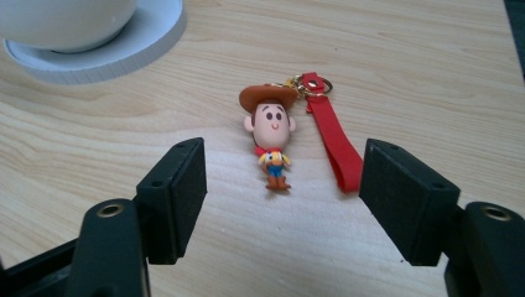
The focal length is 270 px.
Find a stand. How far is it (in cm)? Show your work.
Location: (124, 47)
Edges: (25, 69), (186, 21)
Size in pixels = √((186 - 25)² + (69 - 21)²) = 168 px
Physical size ≈ 14.7 cm
Depth = focal length · physical size / size in pixels = 270 · 14.7 / 168 = 23.6 cm
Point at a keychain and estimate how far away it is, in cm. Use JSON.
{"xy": [273, 133], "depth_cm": 17.2}
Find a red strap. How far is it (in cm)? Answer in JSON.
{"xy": [334, 142], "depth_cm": 18.2}
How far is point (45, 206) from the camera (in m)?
0.171
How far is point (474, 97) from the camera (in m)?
0.215
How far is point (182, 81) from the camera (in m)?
0.231
